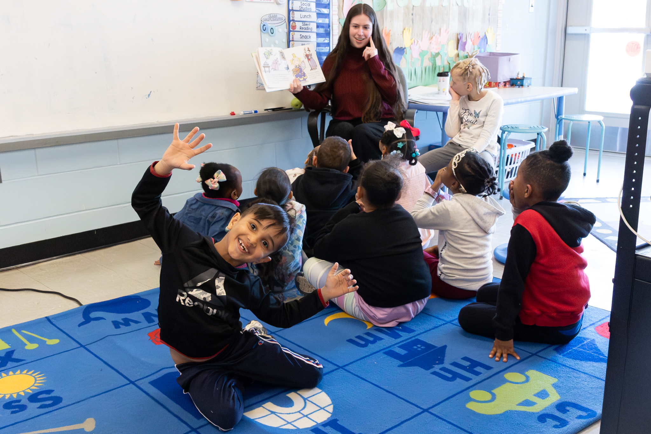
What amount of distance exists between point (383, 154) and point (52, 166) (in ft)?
5.56

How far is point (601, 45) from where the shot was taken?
5633 mm

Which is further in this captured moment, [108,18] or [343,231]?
[108,18]

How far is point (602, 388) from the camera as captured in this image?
1.79 metres

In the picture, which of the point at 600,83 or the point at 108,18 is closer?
the point at 108,18

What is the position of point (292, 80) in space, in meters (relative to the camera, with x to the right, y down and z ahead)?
(-0.21, -0.85, 3.55)

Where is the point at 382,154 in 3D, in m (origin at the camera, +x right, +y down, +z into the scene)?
(0.31, -0.33, 3.07)

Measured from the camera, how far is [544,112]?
6.03m

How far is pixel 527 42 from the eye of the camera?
219 inches

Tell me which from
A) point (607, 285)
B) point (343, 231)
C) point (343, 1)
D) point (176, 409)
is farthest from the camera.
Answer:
point (343, 1)

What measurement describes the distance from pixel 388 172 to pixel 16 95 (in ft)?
6.20

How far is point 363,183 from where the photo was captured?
2143mm

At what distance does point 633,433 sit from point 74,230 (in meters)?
2.74

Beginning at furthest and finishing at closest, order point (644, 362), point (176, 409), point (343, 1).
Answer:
point (343, 1), point (176, 409), point (644, 362)

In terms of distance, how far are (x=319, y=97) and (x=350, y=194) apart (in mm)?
1131

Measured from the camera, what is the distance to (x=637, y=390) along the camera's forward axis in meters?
1.33

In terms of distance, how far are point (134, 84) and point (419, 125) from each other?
2.43 metres

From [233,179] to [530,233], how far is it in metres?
1.21

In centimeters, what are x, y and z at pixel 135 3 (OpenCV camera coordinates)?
(-101, -114, 304)

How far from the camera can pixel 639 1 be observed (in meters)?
5.33

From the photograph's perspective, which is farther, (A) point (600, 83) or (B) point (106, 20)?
(A) point (600, 83)

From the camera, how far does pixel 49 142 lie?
2.82 m

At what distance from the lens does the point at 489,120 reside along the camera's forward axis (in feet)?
10.8
